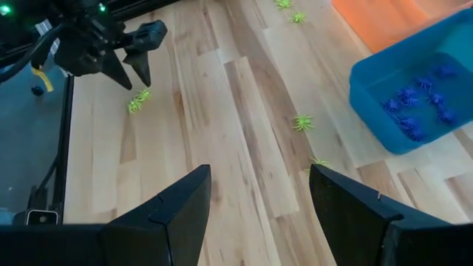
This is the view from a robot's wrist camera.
> Toward the yellow-green spider decoration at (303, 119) in the image: is the orange bin at (385, 21) moved up or down? Answer in JSON.
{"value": "down"}
> The yellow-green spider decoration: which way does the teal bin at (411, 81) have to move to get there, right or left? Answer in JSON.
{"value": "left"}
> With respect to the teal bin at (411, 81), does the orange bin at (385, 21) appear down or up in the frame? Answer in JSON.
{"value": "up"}
> Going by the photo, to move the orange bin at (385, 21) to where the yellow-green spider decoration is, would you go right or left? Answer in JSON.
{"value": "left"}
